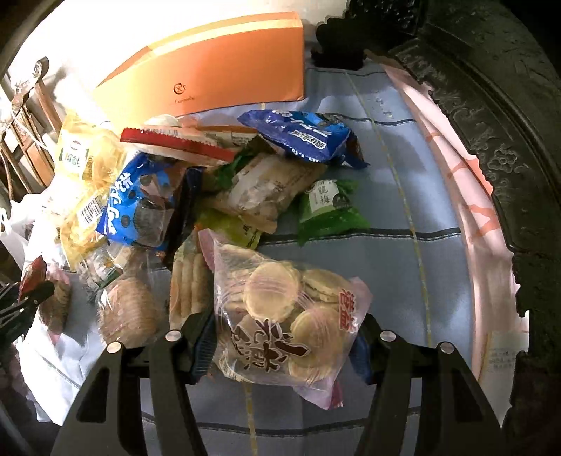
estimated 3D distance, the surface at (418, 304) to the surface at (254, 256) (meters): 0.145
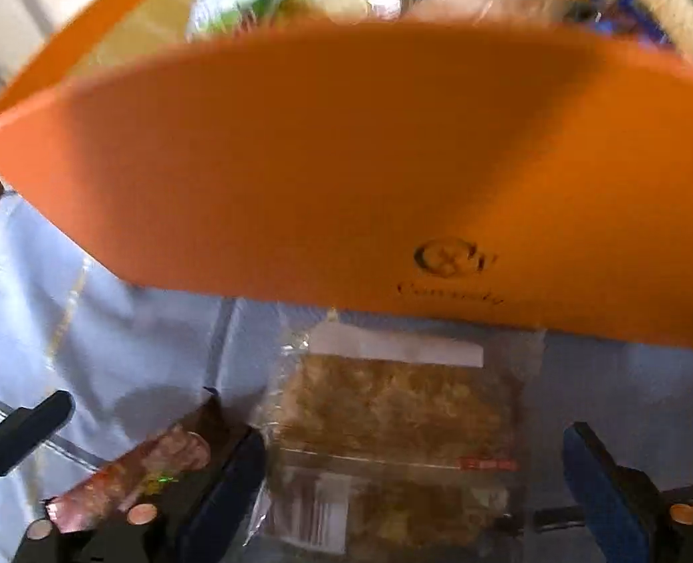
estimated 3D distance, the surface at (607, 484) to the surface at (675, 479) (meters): 0.071
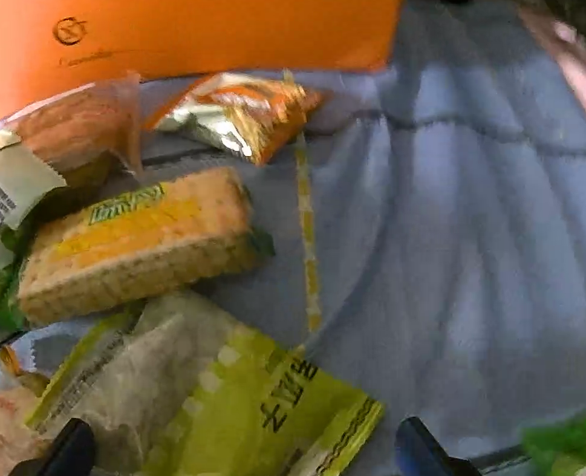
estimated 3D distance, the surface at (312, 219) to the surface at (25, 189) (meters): 0.121
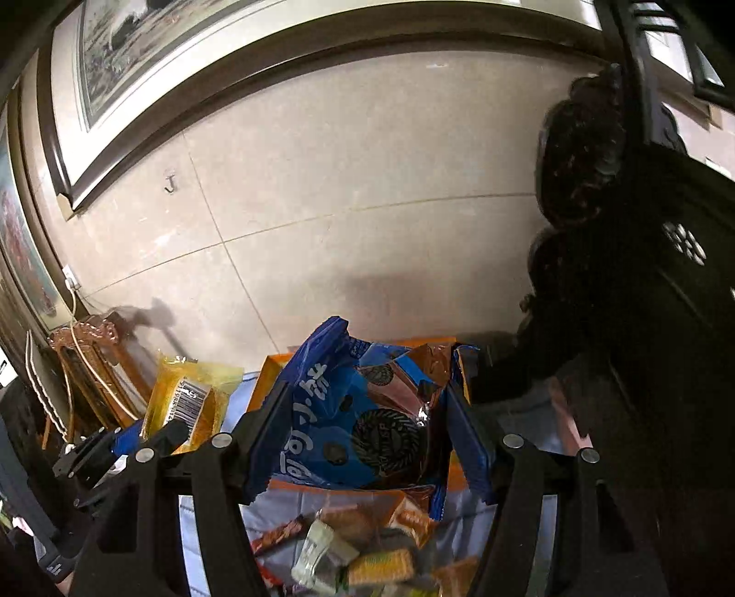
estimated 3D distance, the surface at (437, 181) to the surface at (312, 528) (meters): 0.495
